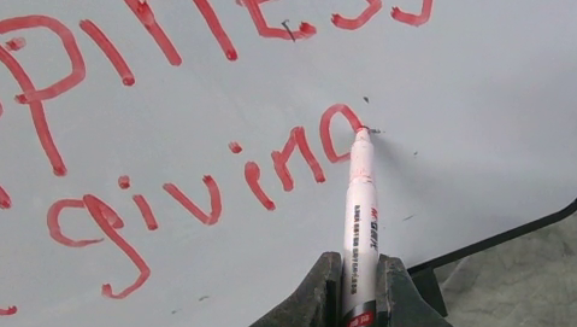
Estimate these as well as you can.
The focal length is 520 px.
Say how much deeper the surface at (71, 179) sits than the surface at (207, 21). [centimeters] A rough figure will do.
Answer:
Looks like 3 centimeters.
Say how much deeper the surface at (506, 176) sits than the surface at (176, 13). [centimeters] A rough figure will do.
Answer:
Looks like 4 centimeters.
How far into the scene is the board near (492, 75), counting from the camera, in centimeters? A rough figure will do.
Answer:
Depth: 17 centimeters.
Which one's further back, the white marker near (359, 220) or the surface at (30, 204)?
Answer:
I think the surface at (30, 204).
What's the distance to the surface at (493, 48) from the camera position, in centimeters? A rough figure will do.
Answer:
About 16 centimeters from the camera.
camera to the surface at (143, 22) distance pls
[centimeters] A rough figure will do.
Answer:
Looks like 16 centimeters.
